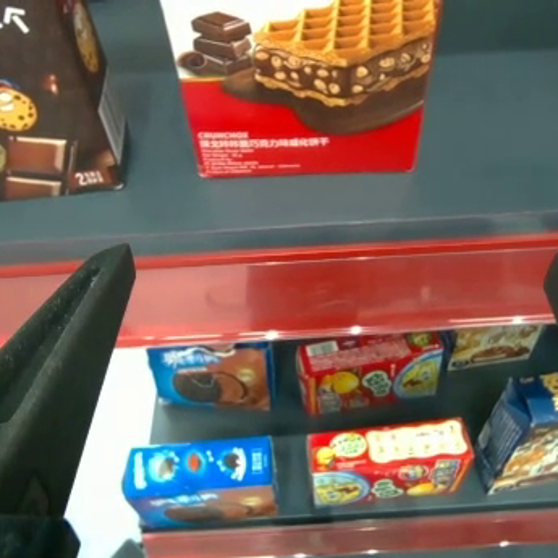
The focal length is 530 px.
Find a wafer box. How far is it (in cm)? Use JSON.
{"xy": [303, 70], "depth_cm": 18.2}
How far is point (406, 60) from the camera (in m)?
0.182
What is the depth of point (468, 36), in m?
0.285
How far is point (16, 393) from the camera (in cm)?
8.5
